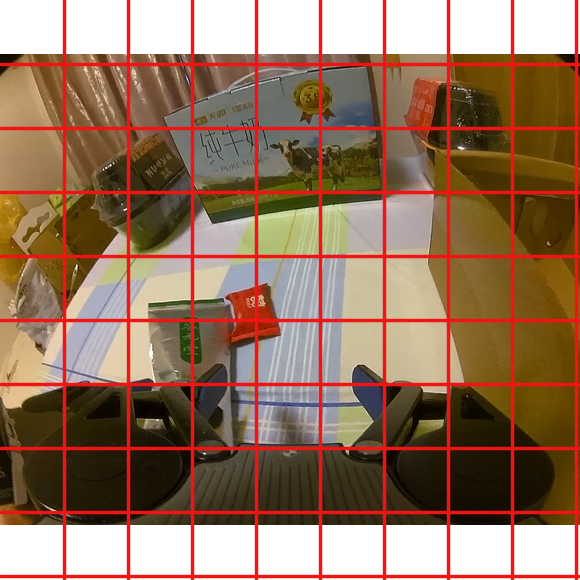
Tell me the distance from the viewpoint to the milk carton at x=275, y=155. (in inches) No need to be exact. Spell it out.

Thirteen inches.

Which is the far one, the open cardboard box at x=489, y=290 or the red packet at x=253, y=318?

The red packet.

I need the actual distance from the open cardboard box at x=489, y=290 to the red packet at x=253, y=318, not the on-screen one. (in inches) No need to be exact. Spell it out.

Eight inches.

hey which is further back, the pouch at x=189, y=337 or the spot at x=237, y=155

The spot at x=237, y=155.

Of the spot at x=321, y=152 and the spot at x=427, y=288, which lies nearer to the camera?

The spot at x=427, y=288.

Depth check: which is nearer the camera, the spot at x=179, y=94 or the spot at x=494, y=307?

The spot at x=494, y=307.

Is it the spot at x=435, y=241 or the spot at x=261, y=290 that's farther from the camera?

The spot at x=261, y=290.

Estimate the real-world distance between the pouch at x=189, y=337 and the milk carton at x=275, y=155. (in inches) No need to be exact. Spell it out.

Ten inches.

